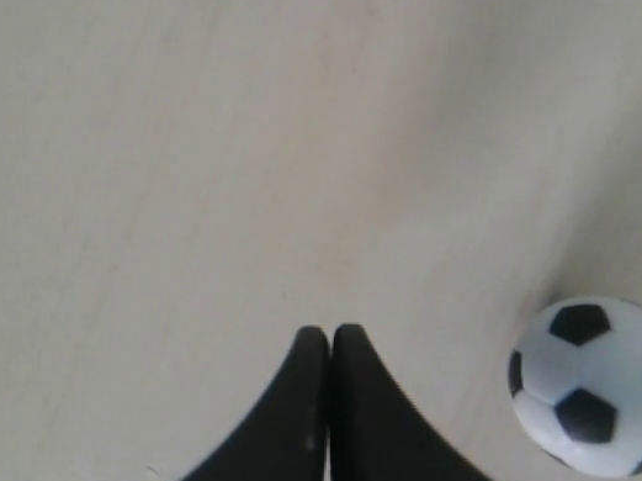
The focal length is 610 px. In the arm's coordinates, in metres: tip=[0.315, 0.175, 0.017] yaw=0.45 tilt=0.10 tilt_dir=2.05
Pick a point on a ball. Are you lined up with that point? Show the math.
Ball: at (599, 374)
Spot straight below the gripper: (332, 318)
Offset right in the picture ≈ 0.047 m
Offset up in the picture ≈ 0.007 m, after correcting for the viewing angle (in raw pixels, the point is below the landing spot)
Picture right, in the arm's axes = (cos(yaw), sin(yaw)) = (cos(0.45), sin(0.45)) = (0.900, 0.435)
Picture up, in the arm's axes = (-sin(yaw), cos(yaw)) = (-0.435, 0.900)
Move = offset right × picture right + offset up × picture up = 0.047 × (0.900, 0.435) + 0.007 × (-0.435, 0.900) = (0.039, 0.027) m
New position = tip + move = (0.315, 0.175) + (0.039, 0.027) = (0.354, 0.202) m
Length of the move = √(0.039² + 0.027²) = 0.047 m
Lined up (within 0.02 m)? 0.047 ≥ 0.02, so no
